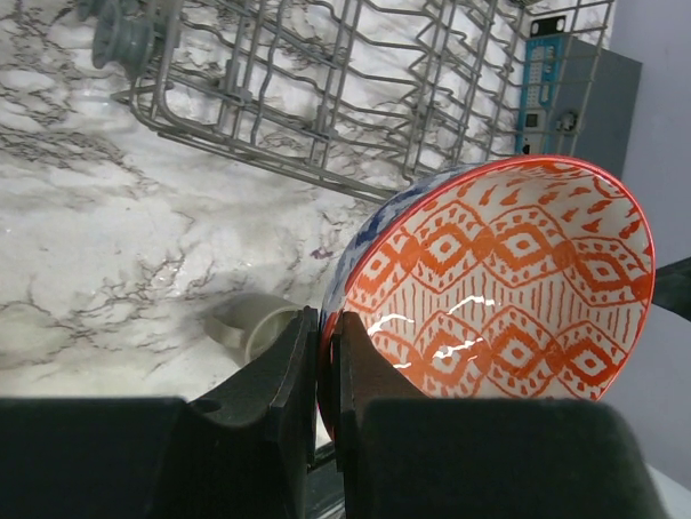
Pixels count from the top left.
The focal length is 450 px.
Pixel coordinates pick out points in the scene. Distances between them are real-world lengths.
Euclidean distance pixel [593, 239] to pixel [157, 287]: 0.27 meters
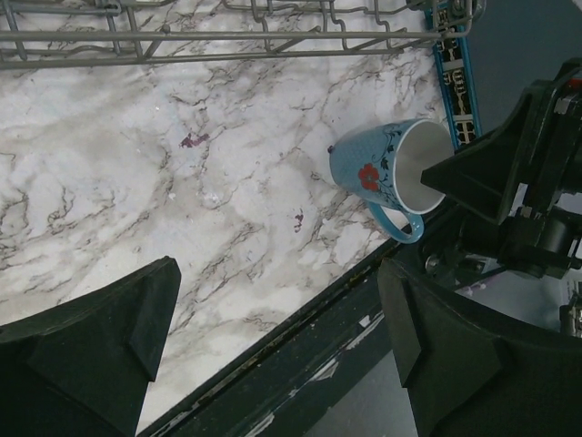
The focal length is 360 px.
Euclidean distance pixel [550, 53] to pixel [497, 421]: 0.62 meters
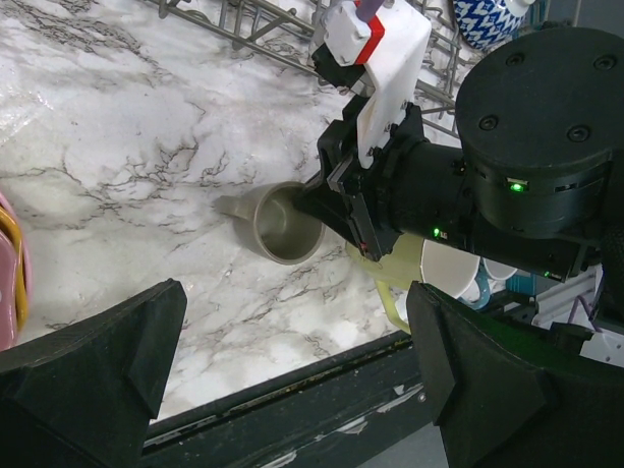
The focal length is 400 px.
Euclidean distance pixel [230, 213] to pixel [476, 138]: 0.24 meters
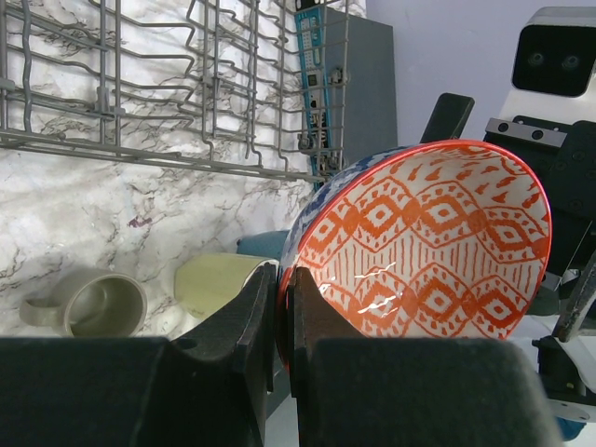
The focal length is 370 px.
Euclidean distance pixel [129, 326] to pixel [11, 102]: 0.20 meters
